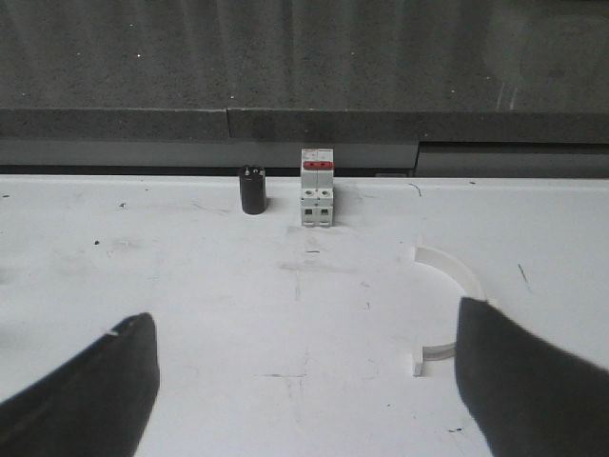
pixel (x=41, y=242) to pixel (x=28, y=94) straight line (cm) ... 18.6
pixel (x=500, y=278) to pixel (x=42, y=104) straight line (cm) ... 53.6
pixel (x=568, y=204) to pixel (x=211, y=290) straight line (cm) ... 41.8
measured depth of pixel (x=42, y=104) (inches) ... 21.5
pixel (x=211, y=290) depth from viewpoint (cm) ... 45.6
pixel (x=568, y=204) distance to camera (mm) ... 550
